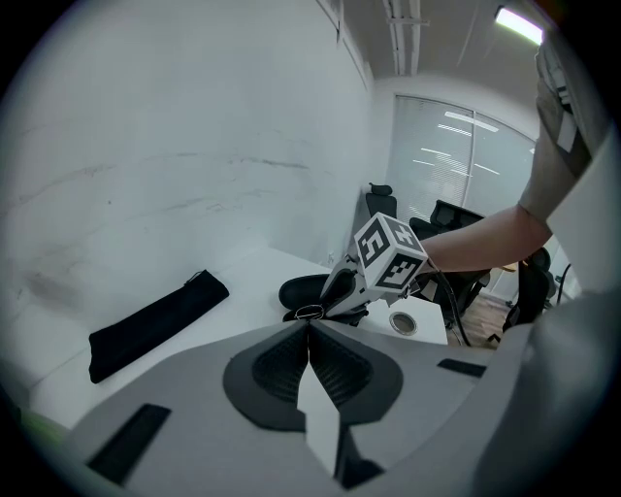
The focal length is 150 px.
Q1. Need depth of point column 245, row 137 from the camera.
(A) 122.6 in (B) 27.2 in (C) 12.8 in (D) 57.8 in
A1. C

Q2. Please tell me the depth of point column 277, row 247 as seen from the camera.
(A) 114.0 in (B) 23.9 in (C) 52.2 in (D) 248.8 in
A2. B

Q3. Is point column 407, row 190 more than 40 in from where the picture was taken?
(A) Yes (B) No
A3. A

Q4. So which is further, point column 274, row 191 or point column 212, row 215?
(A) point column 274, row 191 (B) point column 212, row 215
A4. A

